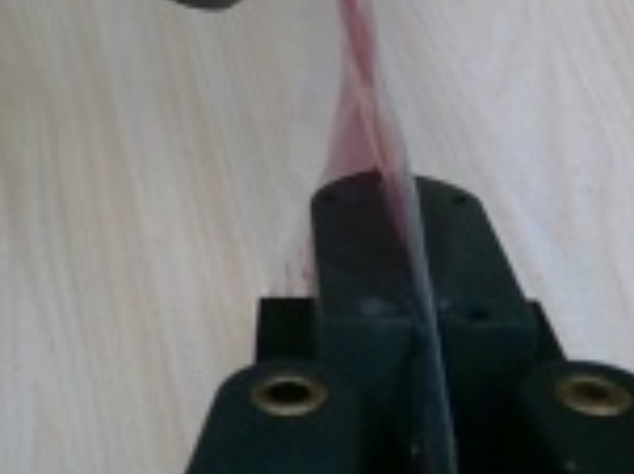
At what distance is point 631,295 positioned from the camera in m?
0.29

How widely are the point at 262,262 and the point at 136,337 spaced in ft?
0.15

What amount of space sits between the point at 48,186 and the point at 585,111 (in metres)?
0.18

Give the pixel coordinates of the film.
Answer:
[384,161]

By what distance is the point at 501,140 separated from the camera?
30.8 cm

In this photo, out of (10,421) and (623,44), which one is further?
(623,44)

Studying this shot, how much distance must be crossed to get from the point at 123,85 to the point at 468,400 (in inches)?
9.64

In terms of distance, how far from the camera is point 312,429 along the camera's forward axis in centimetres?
6.8

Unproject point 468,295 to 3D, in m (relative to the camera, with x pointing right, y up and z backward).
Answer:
(0.014, -0.005, -0.084)

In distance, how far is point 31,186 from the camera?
0.29 metres

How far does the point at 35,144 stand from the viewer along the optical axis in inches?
11.55

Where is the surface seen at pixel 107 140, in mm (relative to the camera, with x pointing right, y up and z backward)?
(-68, 32, -296)

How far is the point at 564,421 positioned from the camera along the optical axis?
0.07 metres

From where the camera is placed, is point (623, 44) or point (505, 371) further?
point (623, 44)

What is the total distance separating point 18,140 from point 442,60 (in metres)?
0.15

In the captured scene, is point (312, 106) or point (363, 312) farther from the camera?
point (312, 106)

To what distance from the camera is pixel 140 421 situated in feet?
0.88

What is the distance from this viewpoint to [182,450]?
10.51 inches
